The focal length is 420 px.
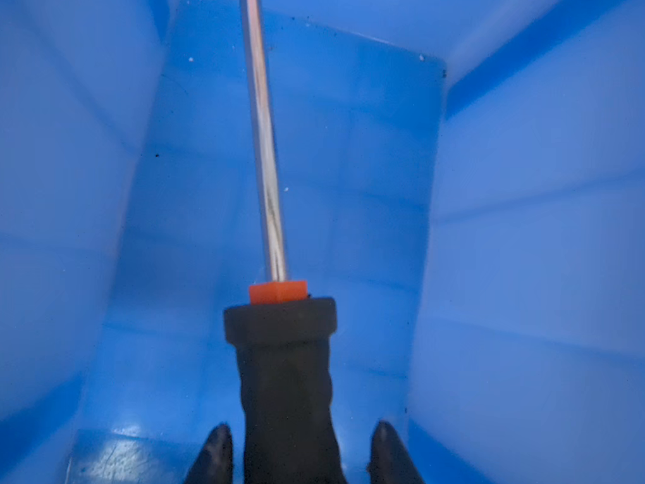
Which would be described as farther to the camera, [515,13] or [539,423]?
[515,13]

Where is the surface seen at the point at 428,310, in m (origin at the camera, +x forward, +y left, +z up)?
(0.181, -0.044, -0.026)

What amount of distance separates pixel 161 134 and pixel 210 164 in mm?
23

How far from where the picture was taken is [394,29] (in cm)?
18.3

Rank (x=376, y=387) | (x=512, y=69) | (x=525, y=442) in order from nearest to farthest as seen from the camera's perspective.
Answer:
(x=525, y=442)
(x=512, y=69)
(x=376, y=387)

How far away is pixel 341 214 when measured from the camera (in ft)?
0.600

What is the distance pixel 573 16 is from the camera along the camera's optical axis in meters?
0.125

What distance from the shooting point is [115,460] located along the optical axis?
0.162m

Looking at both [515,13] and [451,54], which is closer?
[515,13]

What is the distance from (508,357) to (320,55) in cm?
13.4

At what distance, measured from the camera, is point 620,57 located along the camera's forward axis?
10.8cm

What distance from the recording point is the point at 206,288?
171mm

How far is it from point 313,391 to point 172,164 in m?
0.118

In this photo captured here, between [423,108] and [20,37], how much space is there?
157 millimetres

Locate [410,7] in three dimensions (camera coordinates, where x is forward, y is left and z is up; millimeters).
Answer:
(169, -35, 89)

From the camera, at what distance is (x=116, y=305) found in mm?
165

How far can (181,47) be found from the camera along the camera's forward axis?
174mm

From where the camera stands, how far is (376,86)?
190 mm

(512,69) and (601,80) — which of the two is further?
(512,69)

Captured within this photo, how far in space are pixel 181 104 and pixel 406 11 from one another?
100mm

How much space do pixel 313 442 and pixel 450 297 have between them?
99 millimetres

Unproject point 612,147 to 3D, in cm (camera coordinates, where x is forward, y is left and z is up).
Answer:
(10.6, -7.1, 2.2)

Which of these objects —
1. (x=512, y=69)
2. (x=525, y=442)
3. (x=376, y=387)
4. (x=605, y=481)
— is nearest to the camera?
(x=605, y=481)
